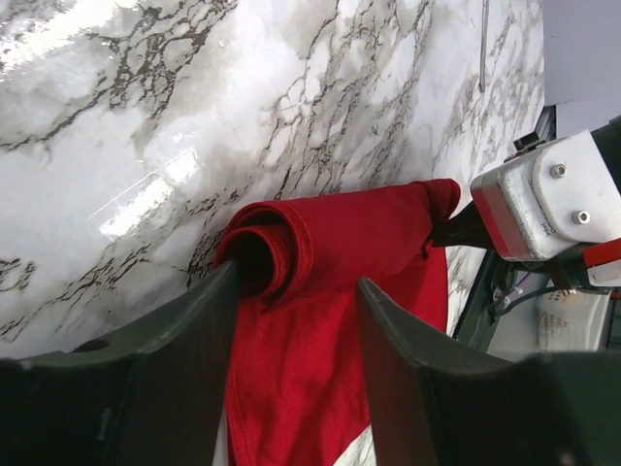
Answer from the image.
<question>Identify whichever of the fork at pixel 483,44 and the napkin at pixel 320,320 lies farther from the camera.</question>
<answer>Of the fork at pixel 483,44 and the napkin at pixel 320,320, the one with the larger depth is the fork.</answer>
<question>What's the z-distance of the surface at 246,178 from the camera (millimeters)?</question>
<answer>Relative to the camera, the surface at 246,178 sits at a depth of 169 millimeters.</answer>
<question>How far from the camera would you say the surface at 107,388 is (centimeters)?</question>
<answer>The range from the camera to the surface at 107,388 is 5.5 centimeters.</answer>
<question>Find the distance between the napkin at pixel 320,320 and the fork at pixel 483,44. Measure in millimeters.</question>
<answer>distance from the napkin at pixel 320,320 to the fork at pixel 483,44 is roughly 336 millimeters</answer>
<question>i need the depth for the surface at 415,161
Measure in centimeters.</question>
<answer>From where the picture was taken, the surface at 415,161 is about 29.5 centimeters away.</answer>
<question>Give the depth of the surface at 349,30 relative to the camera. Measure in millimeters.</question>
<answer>From the lens, the surface at 349,30 is about 211 millimeters away.</answer>
